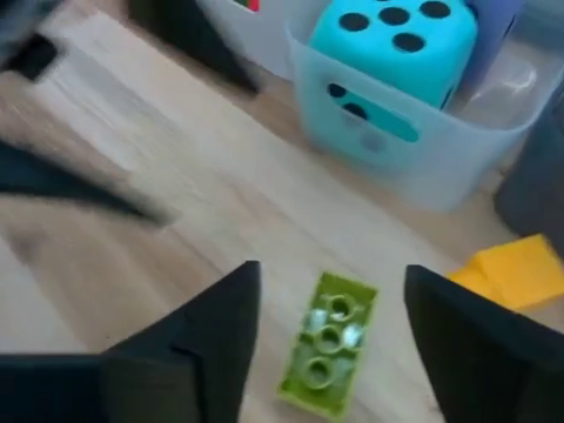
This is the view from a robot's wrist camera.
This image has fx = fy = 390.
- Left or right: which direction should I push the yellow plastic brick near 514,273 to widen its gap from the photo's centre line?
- right
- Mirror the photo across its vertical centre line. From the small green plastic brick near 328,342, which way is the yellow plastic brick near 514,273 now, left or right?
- left
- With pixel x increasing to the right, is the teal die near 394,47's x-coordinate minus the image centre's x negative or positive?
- positive
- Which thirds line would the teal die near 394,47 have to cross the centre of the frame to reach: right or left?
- left
